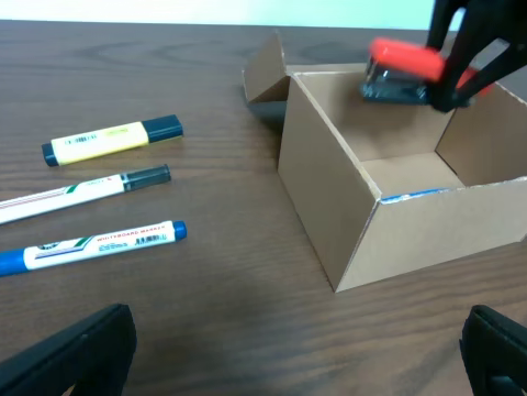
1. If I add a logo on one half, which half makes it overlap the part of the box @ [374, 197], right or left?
Right.
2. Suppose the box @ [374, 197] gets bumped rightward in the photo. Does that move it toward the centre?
No.
